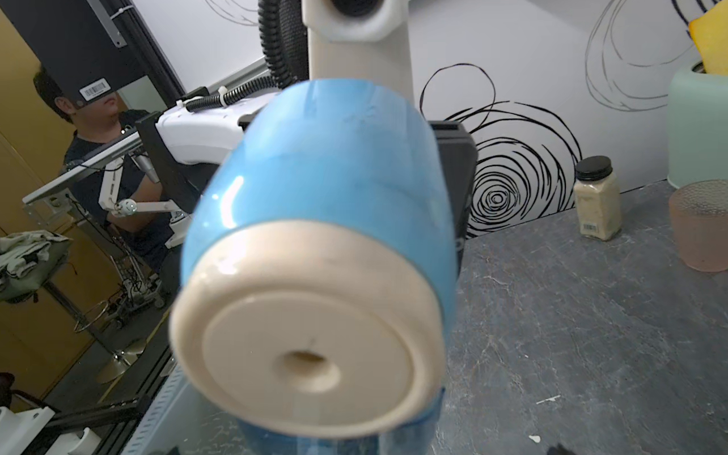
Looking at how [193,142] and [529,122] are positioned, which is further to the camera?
[529,122]

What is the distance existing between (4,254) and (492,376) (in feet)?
9.188

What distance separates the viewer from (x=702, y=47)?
48.1cm

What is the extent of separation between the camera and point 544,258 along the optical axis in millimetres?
574

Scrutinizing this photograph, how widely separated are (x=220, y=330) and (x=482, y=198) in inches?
28.27

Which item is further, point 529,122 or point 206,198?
point 529,122

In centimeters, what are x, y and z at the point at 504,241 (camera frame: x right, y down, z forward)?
(23.8, 2.3, 64.3)

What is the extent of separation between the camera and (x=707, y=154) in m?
0.480

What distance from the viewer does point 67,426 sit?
2.398 feet

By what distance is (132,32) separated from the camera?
641mm

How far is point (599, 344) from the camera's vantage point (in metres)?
0.425

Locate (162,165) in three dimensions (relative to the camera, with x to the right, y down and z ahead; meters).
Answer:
(-0.239, -0.068, 0.455)

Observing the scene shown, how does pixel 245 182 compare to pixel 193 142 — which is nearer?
pixel 245 182

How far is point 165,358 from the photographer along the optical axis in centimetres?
80.6

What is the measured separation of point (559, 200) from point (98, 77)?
912mm

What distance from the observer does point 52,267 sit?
86.79 inches

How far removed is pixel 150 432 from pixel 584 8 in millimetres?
927
